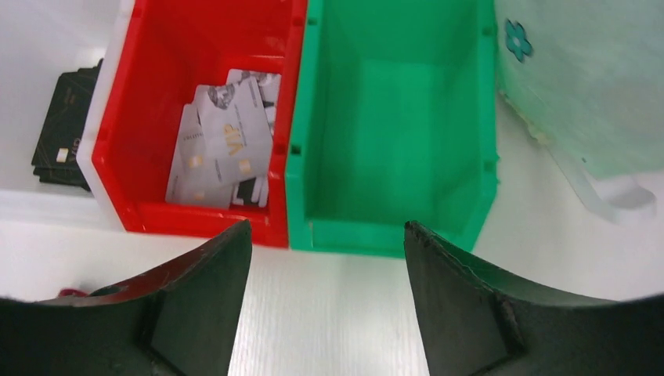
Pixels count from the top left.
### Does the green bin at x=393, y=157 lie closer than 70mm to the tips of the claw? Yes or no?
No.

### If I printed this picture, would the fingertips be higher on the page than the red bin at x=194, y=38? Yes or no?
No.

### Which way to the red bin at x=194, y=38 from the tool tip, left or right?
Left.

